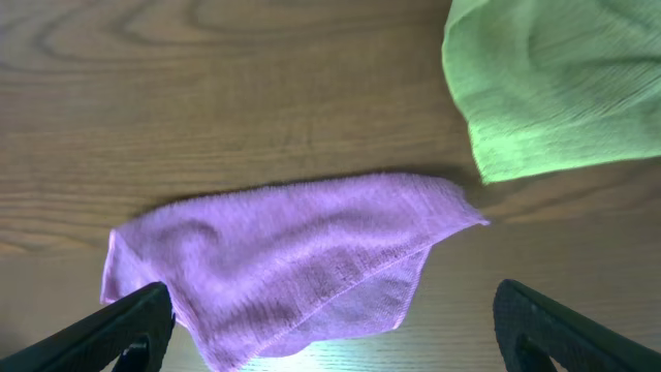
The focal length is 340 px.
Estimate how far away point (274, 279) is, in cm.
32.5
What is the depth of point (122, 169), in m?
0.37
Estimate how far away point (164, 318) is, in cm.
9.2
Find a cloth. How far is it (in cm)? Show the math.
Location: (287, 262)
Edges: (281, 186), (307, 344)
Apparent span = √((307 - 281)² + (344 - 186)²) = 160 px
True span ≈ 15.1 cm
Distance from the camera = focal length × true span / apparent span = 340 × 15.1 / 160 = 32.1 cm
